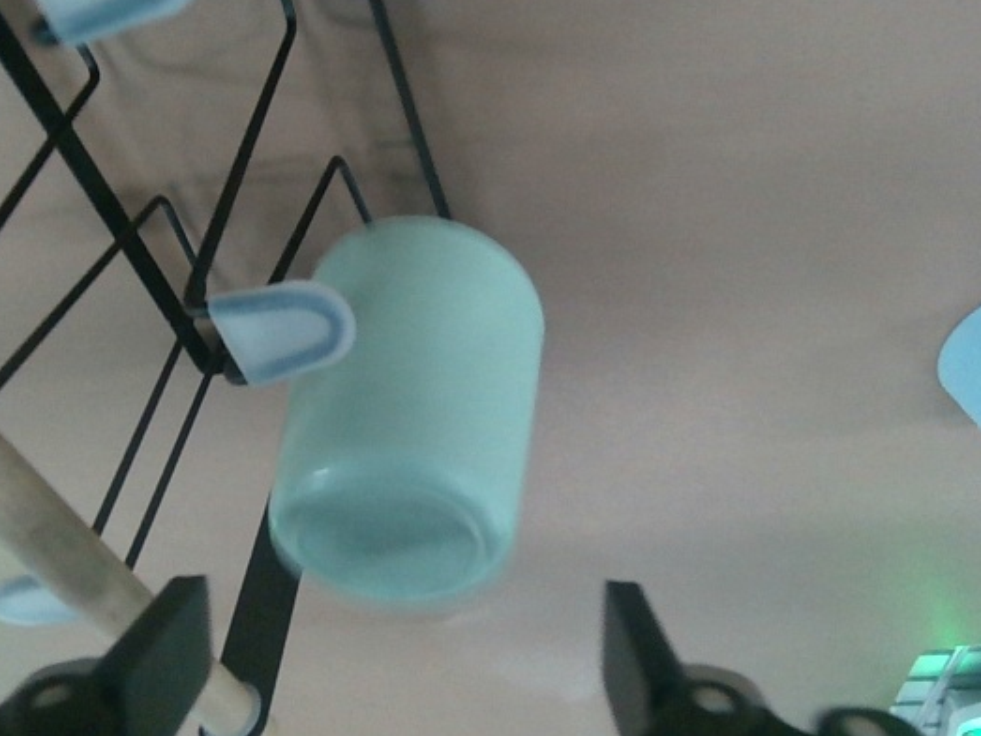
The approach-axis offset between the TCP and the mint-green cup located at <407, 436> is 0.4in.
